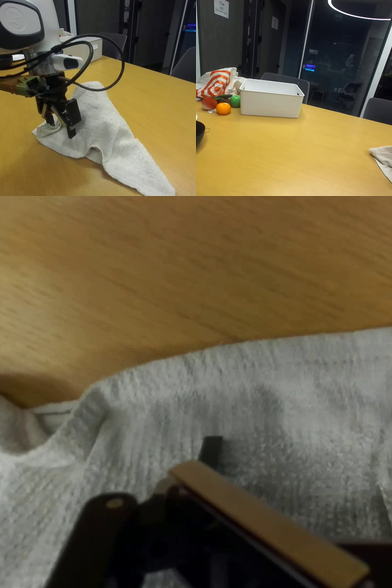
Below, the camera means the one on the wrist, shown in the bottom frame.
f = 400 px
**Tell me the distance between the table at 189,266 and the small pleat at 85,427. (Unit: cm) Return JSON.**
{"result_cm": 8.4}

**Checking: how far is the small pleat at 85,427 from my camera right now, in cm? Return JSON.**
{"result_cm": 18.5}

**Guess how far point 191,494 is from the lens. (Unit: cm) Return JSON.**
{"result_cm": 11.0}

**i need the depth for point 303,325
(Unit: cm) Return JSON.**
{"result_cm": 16.5}

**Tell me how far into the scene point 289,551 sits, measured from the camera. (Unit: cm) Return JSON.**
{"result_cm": 8.0}

